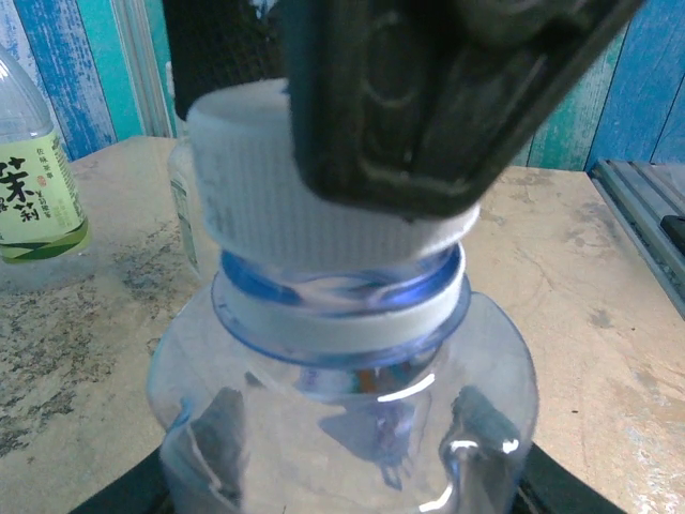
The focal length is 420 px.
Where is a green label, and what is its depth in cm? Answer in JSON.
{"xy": [44, 224], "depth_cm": 30.2}
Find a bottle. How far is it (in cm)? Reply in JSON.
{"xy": [46, 254], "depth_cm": 31.2}
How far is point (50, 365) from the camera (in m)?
0.262
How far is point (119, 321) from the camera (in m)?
0.298
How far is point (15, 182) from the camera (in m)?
0.282
